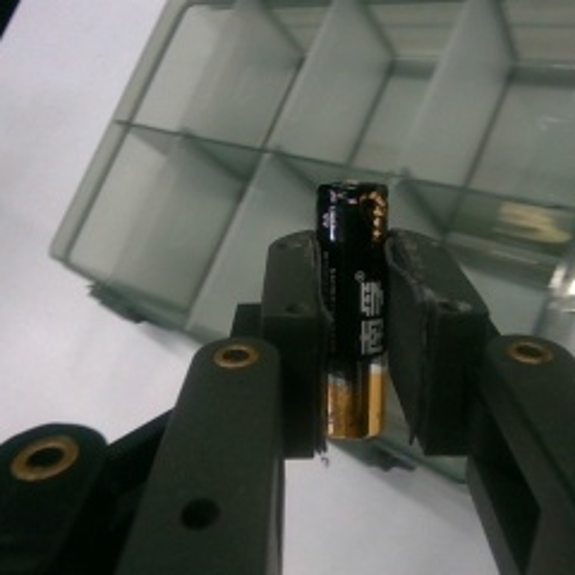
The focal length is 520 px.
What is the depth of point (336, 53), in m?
0.18
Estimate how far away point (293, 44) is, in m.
0.23
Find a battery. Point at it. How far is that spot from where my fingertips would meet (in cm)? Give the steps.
Where the fingertips would meet: pixel (354, 317), depth ≈ 11.2 cm
Battery: pixel (350, 200), depth ≈ 8.6 cm
Ahead = object depth − fingertip depth = 8.6 − 11.2 = -2.6 cm
Right of the fingertips ≈ -0.3 cm
Down from the fingertips ≈ -2.1 cm
Straight-line distance = √(ahead² + right² + down²) = √((-2.6)² + (-0.3)² + (-2.1)²) = 3.4 cm
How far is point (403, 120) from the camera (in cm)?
19.5
